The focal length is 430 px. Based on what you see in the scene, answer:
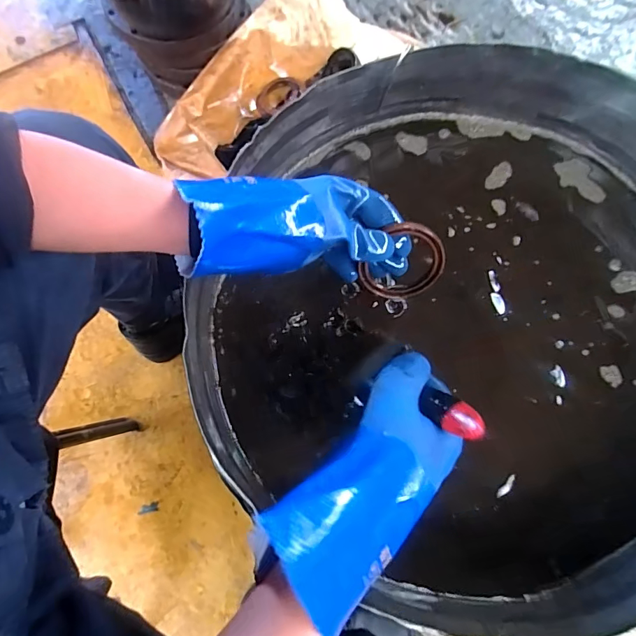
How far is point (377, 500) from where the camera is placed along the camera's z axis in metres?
0.274

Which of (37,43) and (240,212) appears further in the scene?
(37,43)

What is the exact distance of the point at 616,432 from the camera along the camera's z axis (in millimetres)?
454

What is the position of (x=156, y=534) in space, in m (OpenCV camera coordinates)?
(-0.269, 0.361, 0.713)

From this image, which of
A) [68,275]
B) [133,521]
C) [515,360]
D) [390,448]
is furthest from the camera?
[133,521]

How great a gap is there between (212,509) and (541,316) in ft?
1.941

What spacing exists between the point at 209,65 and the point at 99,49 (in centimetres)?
34.6

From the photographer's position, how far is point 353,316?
494mm

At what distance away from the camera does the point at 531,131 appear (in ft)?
1.820

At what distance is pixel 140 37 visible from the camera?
77.5cm

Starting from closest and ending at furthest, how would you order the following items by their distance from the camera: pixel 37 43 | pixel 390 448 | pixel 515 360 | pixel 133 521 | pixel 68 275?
1. pixel 390 448
2. pixel 68 275
3. pixel 515 360
4. pixel 133 521
5. pixel 37 43

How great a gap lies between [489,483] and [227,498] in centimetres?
46.0

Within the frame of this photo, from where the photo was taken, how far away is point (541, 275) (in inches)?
20.06

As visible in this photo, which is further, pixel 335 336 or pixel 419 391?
pixel 335 336

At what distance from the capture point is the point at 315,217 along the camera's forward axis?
0.387 meters

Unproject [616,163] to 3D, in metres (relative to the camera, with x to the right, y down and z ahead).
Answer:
(0.373, -0.194, 0.534)

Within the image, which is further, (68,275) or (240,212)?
(68,275)

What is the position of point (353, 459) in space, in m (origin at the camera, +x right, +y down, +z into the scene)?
(0.024, 0.095, 0.286)

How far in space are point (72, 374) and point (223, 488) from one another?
0.353 meters

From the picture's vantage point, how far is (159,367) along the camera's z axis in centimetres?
78.9

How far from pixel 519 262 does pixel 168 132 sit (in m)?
0.641

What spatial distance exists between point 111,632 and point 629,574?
0.450 meters

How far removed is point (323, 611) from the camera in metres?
0.241
